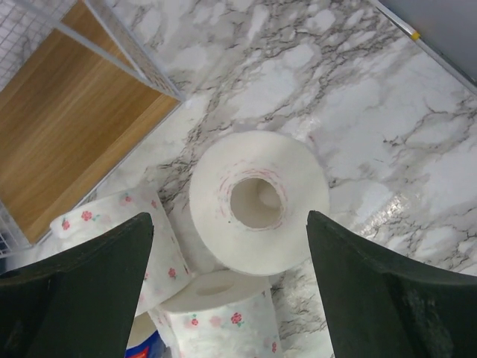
<question>Does the white roll seen at x=247, y=162 sit on the left-hand side of the gripper in this picture?</question>
<answer>no</answer>
<question>Tell me the along-axis distance from the gripper's tips to the white roll seen at x=247, y=162. Give it in centimetres. Reply in plain English.</question>
<answer>Approx. 7.3 cm.</answer>
